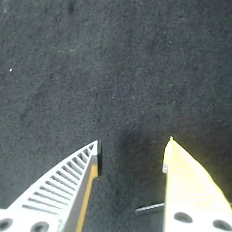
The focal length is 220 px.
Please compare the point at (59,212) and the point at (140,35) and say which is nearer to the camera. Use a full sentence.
Of the point at (59,212) and the point at (140,35), the camera is closer to the point at (59,212).
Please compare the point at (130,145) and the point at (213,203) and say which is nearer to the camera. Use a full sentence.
Of the point at (130,145) and the point at (213,203), the camera is closer to the point at (213,203).
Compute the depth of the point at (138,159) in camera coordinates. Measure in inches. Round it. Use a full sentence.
The distance from the camera to the point at (138,159) is 5 in.
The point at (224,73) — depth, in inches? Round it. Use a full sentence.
From the viewpoint of this photo, the point at (224,73) is 5 in away.
